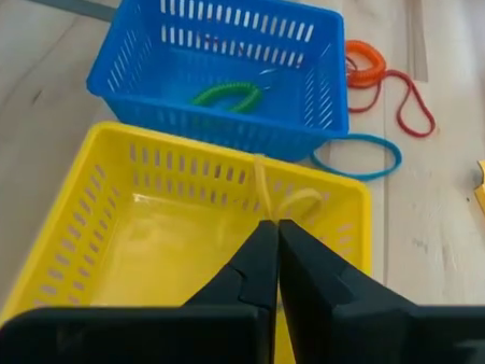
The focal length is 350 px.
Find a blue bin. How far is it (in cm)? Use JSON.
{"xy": [198, 36], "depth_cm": 27.4}
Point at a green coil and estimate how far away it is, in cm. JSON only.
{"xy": [243, 88], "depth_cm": 27.4}
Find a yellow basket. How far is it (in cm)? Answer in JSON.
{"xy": [157, 212], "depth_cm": 22.1}
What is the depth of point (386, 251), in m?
0.237
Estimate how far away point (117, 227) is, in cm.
21.1
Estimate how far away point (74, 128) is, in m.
0.243
